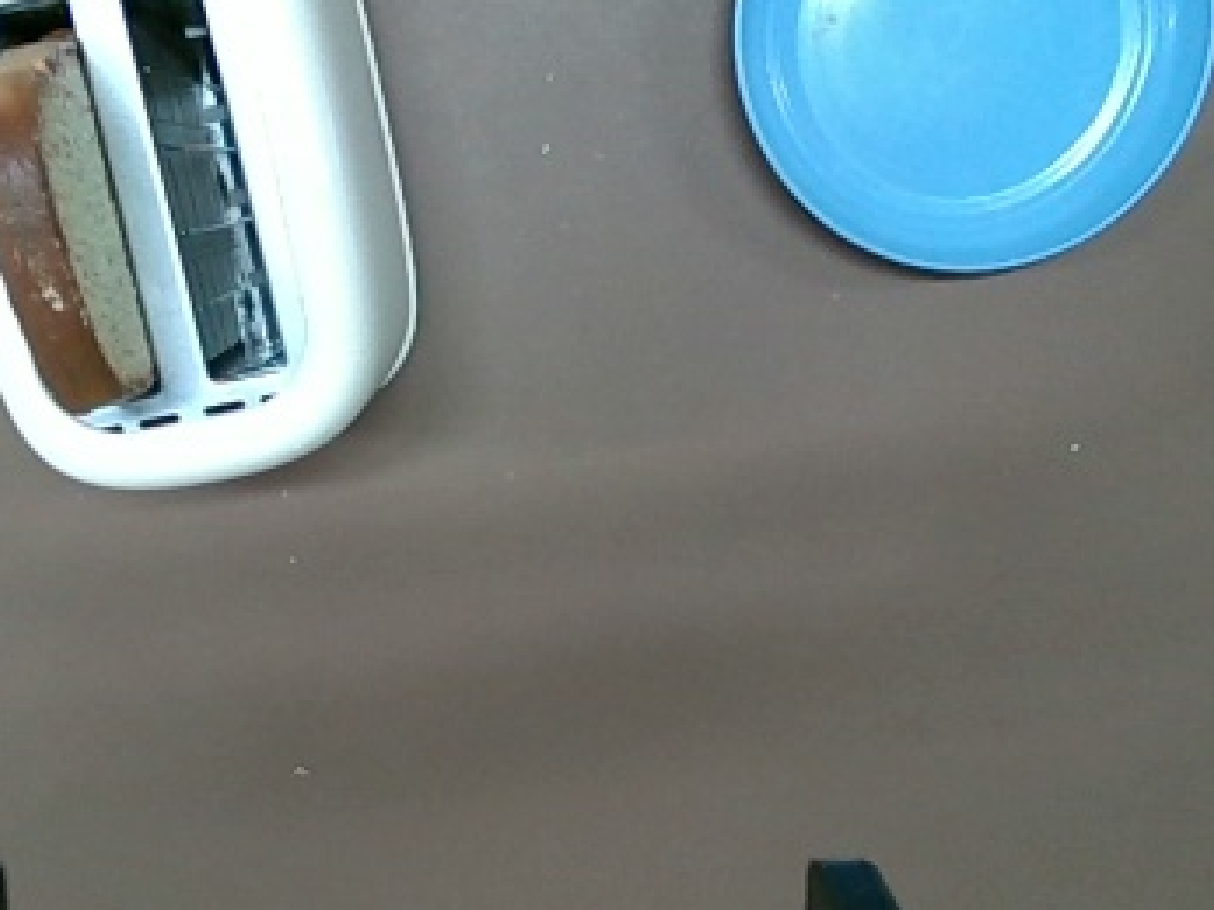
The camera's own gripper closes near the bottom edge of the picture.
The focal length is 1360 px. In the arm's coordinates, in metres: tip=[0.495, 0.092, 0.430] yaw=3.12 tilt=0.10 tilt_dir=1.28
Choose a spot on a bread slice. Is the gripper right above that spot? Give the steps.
Bread slice: at (33, 117)
Going straight down, the gripper lands at: (500, 340)
Error right in the picture ≈ -0.117 m
Error up in the picture ≈ 0.096 m
Picture right, in the arm's axes = (cos(yaw), sin(yaw)) = (cos(3.12), sin(3.12)) = (-1.000, 0.022)
Picture up, in the arm's axes = (-sin(yaw), cos(yaw)) = (-0.022, -1.000)
Move = error right · picture right + error up · picture up = -0.117 · (-1.000, 0.022) + 0.096 · (-0.022, -1.000) = (0.115, -0.099) m
New position = tip + move = (0.495, 0.092) + (0.115, -0.099) = (0.610, -0.007) m
Length of the move = √(0.115² + (-0.099)²) = 0.152 m
Lined up (within 0.02 m)? 0.152 ≥ 0.02, so no
